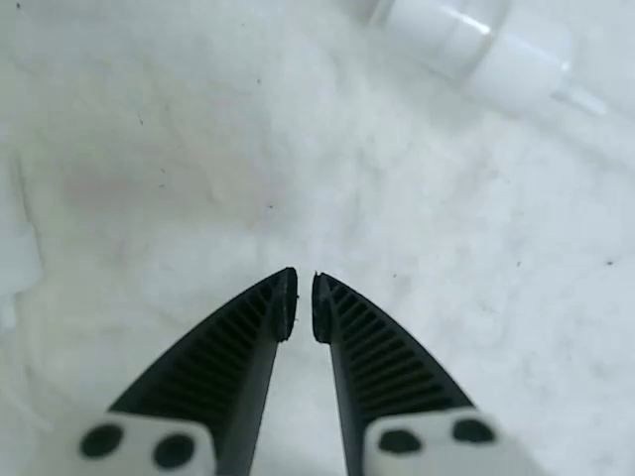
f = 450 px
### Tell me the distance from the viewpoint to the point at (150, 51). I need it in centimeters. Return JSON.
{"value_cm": 13.2}

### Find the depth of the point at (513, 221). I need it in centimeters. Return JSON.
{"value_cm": 15.3}

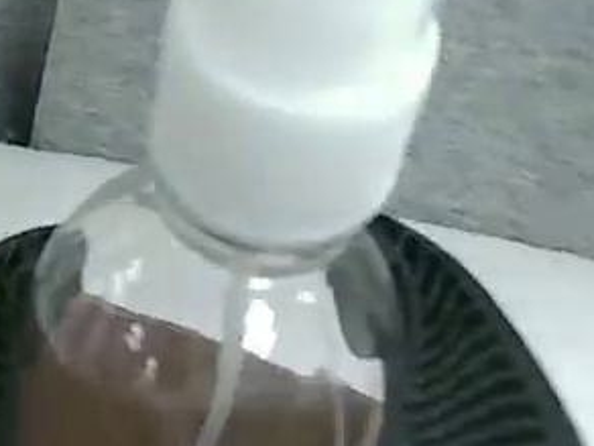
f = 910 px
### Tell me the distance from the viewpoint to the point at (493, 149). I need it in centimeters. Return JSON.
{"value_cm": 25.2}

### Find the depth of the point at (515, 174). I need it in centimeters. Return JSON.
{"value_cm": 25.5}

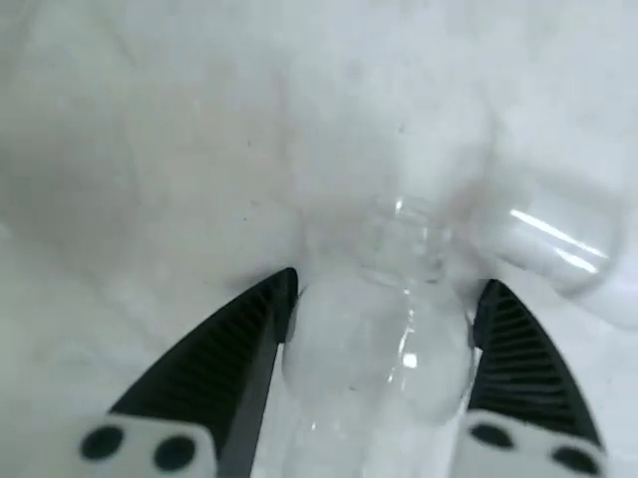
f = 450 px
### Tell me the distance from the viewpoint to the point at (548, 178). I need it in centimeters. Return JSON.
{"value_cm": 11.0}

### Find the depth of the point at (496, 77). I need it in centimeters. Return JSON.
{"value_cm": 10.1}

